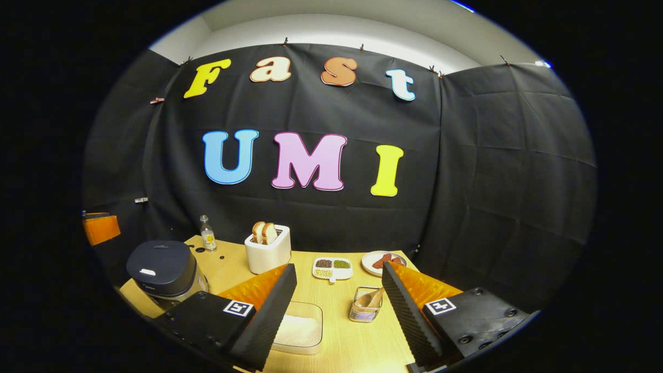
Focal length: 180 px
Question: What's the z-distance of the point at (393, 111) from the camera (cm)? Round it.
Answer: 89

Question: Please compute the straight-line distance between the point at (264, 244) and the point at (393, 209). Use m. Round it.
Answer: 0.71

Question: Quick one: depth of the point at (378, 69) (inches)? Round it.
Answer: 34

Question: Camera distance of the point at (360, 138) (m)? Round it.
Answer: 0.87

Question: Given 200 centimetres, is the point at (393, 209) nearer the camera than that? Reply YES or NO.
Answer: YES.

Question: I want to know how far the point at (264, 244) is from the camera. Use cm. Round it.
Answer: 54

